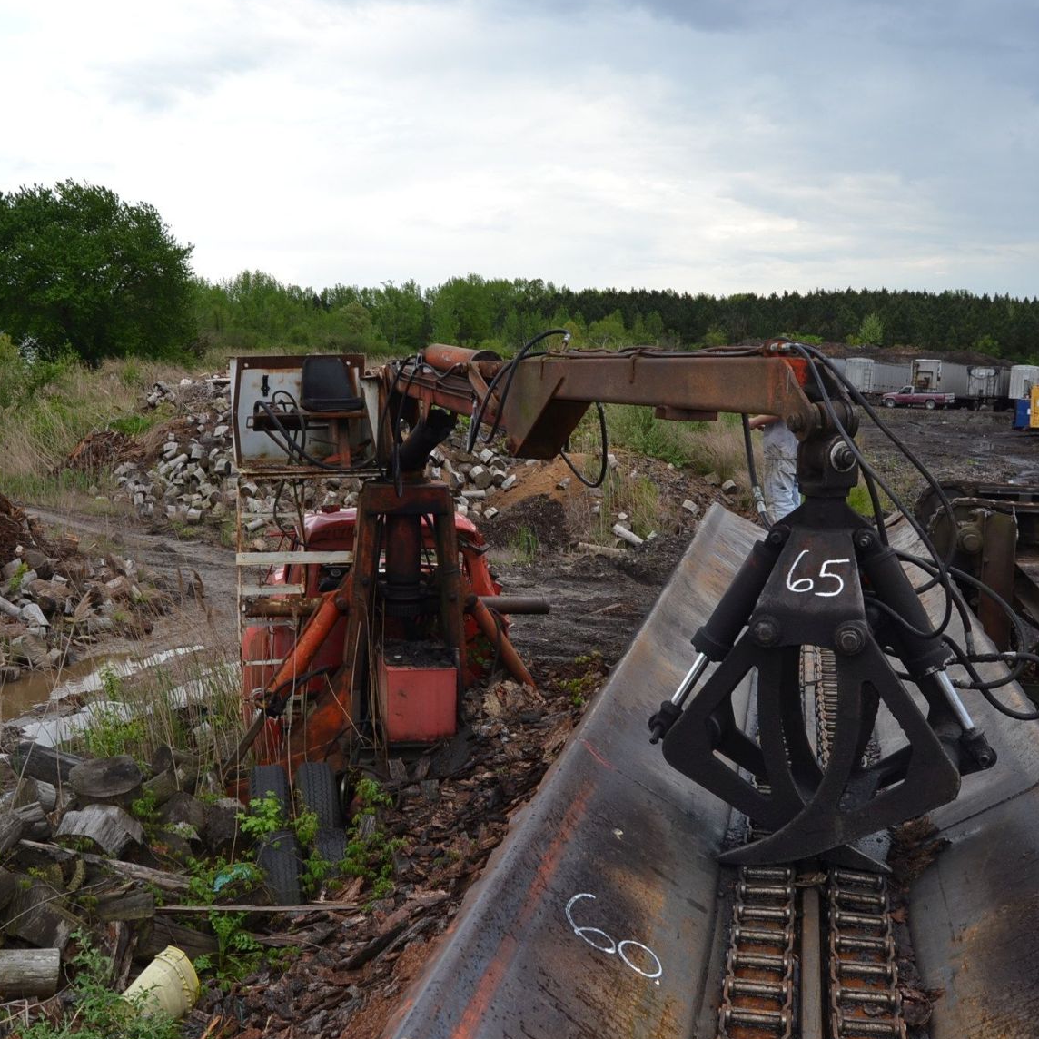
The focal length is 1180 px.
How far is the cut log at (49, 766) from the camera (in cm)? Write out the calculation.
Opposite edges: (9, 753), (68, 772)
Actual size ~ 32.7 cm
Apparent size = sqrt((68 - 9)**2 + (772 - 753)**2) = 62 px
Depth = focal length * actual size / apparent size = 1180 * 32.7 / 62 = 622.4 cm
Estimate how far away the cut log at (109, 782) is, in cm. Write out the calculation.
Opposite edges: (67, 780), (142, 779)
Actual size ~ 37.2 cm
Apparent size = sqrt((142 - 67)**2 + (780 - 779)**2) = 75 px
Depth = focal length * actual size / apparent size = 1180 * 37.2 / 75 = 585.3 cm
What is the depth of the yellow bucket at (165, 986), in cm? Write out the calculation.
Opposite edges: (190, 961), (143, 1014)
Actual size ~ 26.0 cm
Apparent size = sqrt((190 - 143)**2 + (1014 - 961)**2) = 71 px
Depth = focal length * actual size / apparent size = 1180 * 26.0 / 71 = 432.1 cm
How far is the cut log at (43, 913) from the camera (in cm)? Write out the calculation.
Opposite edges: (13, 897), (79, 924)
Actual size ~ 28.2 cm
Apparent size = sqrt((79 - 13)**2 + (924 - 897)**2) = 71 px
Depth = focal length * actual size / apparent size = 1180 * 28.2 / 71 = 468.7 cm
